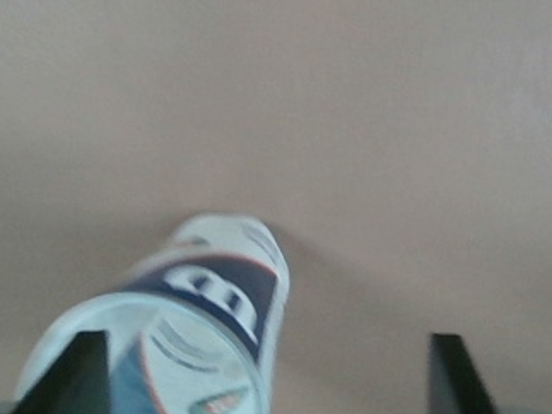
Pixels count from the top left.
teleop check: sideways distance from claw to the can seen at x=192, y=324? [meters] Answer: The left-right offset of the can seen at x=192, y=324 with respect to the end effector is 0.027m left.
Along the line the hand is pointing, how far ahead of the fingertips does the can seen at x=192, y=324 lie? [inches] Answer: Moving straight along its axis, the tool tip reaches the level of the can seen at x=192, y=324 after 1.7in.
